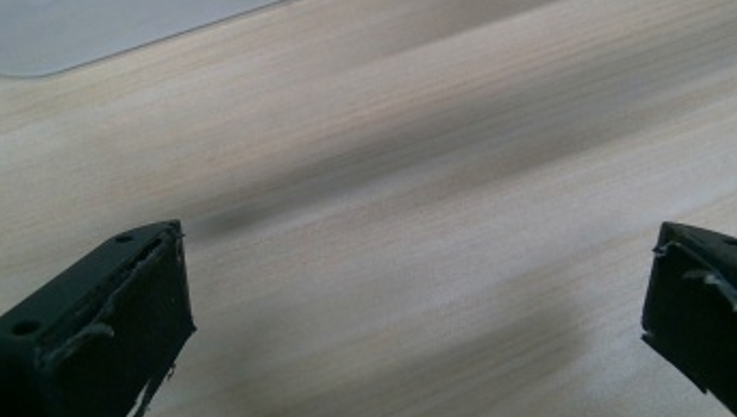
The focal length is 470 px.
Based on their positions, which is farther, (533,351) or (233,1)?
(233,1)

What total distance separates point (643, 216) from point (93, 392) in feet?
0.407

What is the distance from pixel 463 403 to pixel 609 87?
9.3cm

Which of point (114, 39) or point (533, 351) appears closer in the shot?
point (533, 351)

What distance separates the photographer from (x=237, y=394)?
10.9 cm

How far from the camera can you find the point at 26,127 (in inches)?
4.98

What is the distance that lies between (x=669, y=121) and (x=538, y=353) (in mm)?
73

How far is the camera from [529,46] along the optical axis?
0.131m

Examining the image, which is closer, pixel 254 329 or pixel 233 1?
pixel 254 329

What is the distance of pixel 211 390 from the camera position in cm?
10.9

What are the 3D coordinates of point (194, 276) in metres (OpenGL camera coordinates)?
(-0.043, -0.017, -0.116)

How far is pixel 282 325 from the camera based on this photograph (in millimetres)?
113

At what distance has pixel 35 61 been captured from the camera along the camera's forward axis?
13.1 centimetres

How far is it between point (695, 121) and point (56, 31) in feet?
0.590

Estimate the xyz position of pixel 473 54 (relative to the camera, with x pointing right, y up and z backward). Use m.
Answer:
(0.030, 0.043, -0.131)

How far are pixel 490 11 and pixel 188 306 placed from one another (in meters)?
0.112

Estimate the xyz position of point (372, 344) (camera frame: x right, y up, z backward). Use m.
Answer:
(0.001, -0.033, -0.111)

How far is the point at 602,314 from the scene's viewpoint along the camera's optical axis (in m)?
0.113

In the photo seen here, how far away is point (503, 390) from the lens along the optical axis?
0.356 ft

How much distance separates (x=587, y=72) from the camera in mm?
129

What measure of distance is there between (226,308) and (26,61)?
0.091m
